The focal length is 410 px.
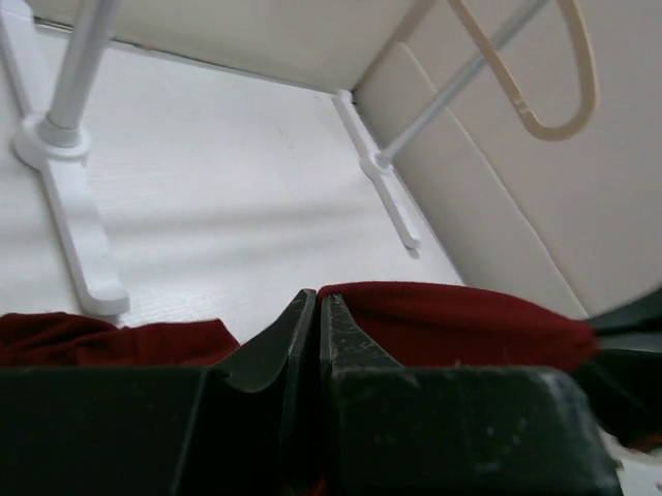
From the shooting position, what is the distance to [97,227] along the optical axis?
36.3 cm

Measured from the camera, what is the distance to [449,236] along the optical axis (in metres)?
0.838

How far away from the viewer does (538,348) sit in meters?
0.192

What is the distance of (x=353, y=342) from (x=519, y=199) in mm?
736

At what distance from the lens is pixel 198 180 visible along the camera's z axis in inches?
19.37

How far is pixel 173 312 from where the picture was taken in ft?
1.276

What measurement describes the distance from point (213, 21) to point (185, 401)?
0.675 metres

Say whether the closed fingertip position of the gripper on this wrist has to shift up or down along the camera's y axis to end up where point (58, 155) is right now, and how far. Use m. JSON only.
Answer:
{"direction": "up", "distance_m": 0.106}

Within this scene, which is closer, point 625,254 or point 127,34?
point 127,34

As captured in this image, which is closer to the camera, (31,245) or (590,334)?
(590,334)

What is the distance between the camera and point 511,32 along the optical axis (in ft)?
1.831

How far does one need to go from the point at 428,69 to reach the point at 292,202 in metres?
0.452

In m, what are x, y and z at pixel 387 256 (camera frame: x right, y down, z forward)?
(0.087, 0.005, 0.661)

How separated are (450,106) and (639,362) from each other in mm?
688

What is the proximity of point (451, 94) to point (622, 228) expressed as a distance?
349 mm

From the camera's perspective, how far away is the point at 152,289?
0.386 meters

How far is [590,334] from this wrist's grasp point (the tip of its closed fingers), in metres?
0.148

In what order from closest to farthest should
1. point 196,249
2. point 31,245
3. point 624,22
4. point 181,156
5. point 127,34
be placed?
point 31,245, point 196,249, point 181,156, point 127,34, point 624,22

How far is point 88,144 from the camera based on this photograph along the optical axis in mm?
392

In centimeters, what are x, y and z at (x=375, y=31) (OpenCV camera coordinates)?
(8.3, -43.8, 79.1)

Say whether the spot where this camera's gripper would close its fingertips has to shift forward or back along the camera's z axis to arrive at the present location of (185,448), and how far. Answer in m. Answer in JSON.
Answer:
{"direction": "back", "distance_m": 0.116}

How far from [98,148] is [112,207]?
2.96 inches

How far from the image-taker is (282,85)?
0.733 m

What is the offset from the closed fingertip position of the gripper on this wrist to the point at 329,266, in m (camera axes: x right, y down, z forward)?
(0.000, 0.001, 0.412)

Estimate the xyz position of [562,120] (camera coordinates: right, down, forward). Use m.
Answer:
(0.384, -0.225, 0.674)

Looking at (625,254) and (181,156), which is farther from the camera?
(625,254)

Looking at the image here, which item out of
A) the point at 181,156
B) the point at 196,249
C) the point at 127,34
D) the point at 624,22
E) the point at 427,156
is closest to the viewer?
the point at 196,249
